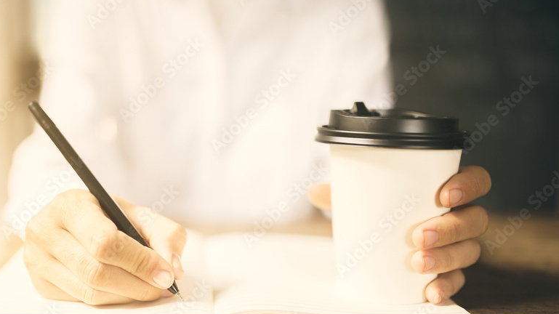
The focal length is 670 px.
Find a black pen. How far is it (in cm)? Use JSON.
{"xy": [90, 182], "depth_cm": 41.3}
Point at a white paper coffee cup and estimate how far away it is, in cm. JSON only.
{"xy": [385, 197], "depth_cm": 38.1}
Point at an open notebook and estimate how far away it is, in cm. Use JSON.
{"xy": [214, 291], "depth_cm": 42.5}
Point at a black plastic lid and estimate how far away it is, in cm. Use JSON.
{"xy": [392, 129], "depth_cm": 36.9}
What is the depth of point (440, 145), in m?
0.37
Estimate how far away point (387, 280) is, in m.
0.40
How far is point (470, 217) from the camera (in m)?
0.41
